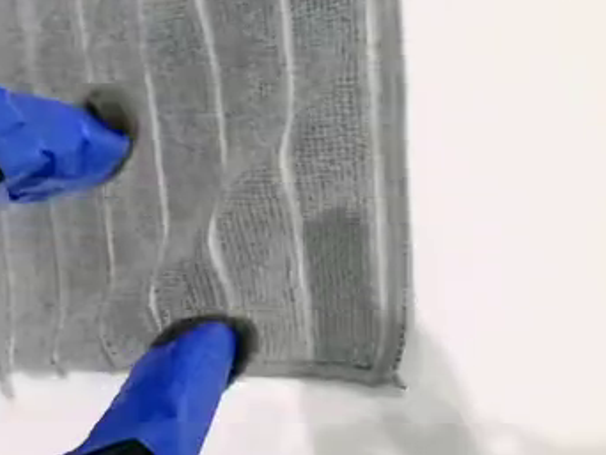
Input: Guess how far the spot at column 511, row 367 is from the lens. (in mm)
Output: 197 mm
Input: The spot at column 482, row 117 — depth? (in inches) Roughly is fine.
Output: 8 in
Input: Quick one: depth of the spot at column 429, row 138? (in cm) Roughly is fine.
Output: 20 cm
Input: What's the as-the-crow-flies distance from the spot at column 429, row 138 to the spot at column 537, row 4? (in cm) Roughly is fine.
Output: 4 cm
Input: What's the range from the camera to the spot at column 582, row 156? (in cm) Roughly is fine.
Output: 19 cm
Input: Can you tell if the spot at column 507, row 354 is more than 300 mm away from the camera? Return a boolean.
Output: false
